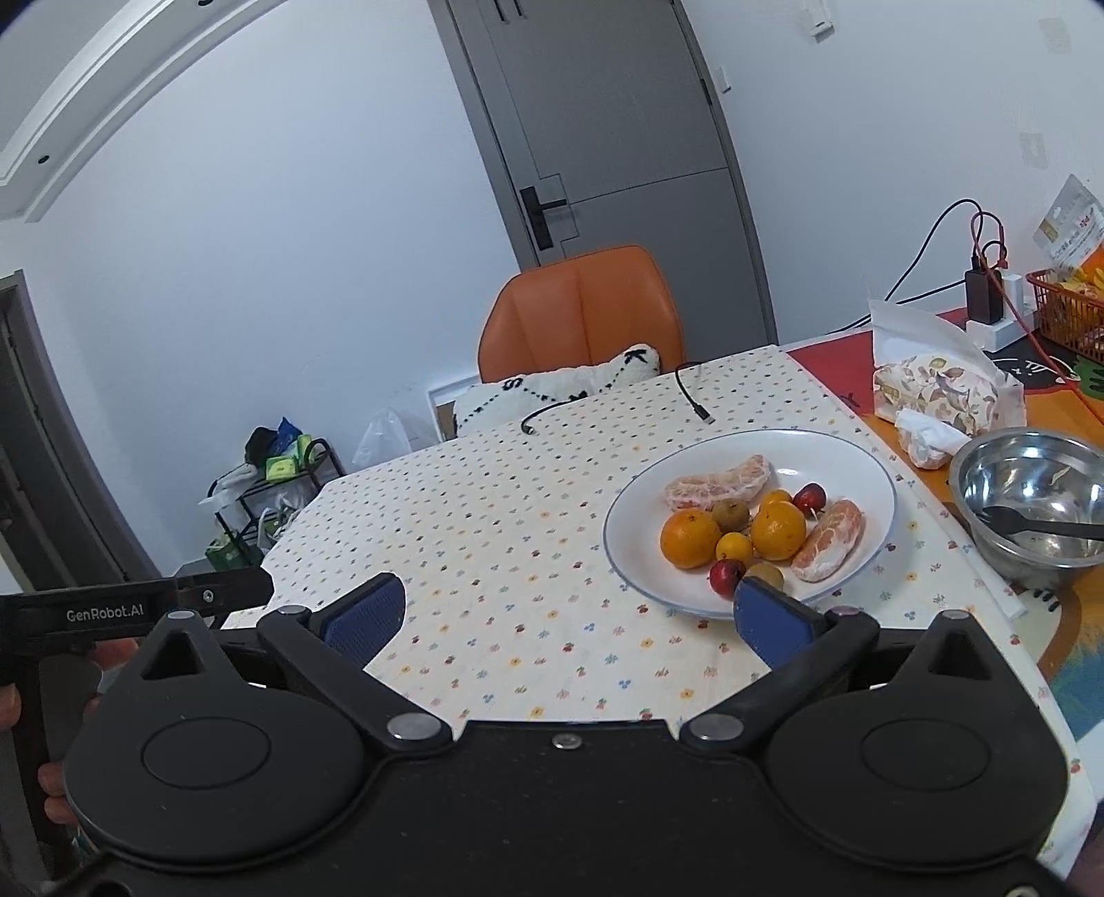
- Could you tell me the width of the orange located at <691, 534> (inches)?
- Looks like 1.5 inches.
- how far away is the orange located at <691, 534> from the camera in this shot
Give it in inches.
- That's 13.2 inches.
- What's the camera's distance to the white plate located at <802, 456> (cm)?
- Its depth is about 38.4 centimeters.
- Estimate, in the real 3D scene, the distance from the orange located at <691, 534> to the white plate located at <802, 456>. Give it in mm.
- I'd say 127 millimeters.
